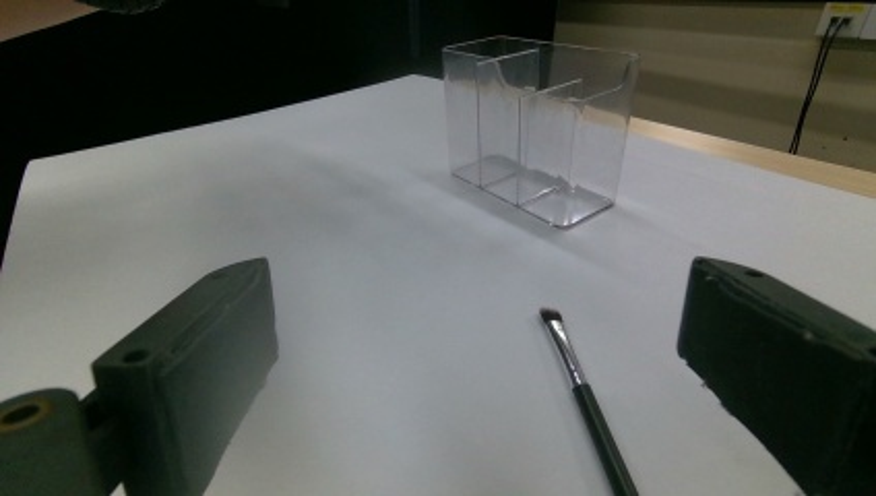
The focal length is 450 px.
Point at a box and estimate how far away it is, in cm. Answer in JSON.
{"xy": [538, 129], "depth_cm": 27.4}
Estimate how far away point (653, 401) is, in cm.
18.0
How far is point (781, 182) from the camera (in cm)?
32.3
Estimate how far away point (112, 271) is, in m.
0.30
